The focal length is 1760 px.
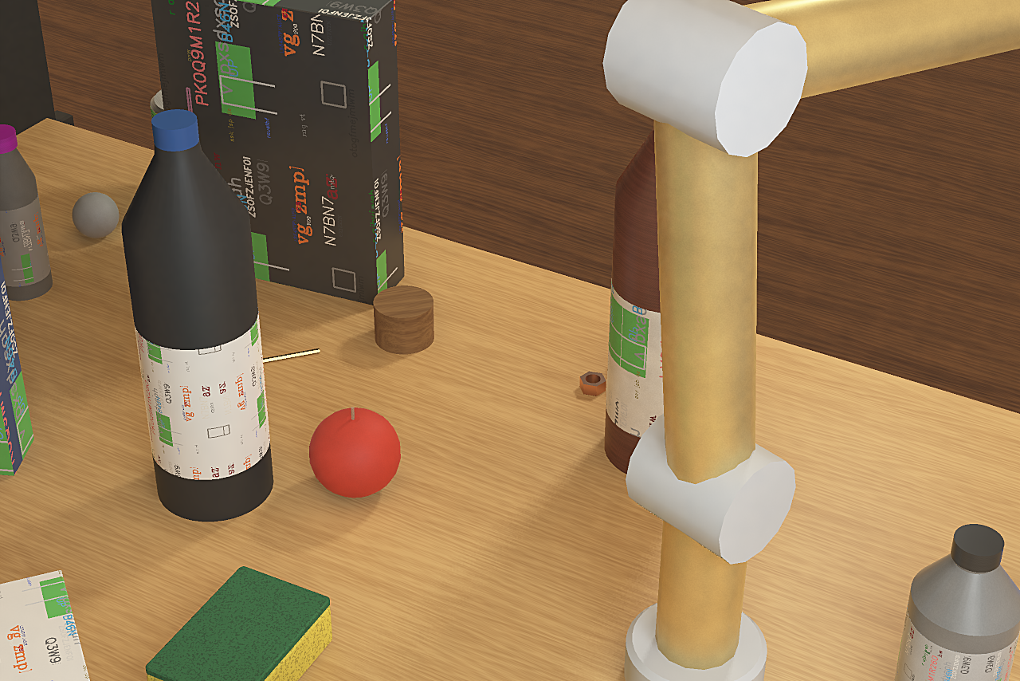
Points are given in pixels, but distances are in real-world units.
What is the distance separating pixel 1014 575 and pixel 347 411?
502 millimetres

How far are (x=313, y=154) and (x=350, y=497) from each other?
32.7 centimetres

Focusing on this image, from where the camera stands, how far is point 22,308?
154.9 centimetres

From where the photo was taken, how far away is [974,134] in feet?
12.37

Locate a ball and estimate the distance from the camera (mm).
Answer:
[95,215], 1620 mm

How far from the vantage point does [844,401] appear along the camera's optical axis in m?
1.44

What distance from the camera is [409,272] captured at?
1601 millimetres

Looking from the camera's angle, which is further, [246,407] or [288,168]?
[288,168]

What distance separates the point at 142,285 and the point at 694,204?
449mm

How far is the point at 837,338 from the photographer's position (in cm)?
312.1

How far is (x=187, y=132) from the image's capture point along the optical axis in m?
1.16

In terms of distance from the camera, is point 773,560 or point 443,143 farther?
point 443,143

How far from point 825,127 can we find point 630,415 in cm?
258.8

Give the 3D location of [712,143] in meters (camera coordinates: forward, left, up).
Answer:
(0.882, -0.101, 0.099)

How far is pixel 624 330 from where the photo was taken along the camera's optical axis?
1.29 meters

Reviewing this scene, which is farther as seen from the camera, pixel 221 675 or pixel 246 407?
pixel 246 407

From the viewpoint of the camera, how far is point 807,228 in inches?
135.41

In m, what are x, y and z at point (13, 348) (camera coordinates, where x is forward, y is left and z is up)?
(1.335, 0.377, -0.006)
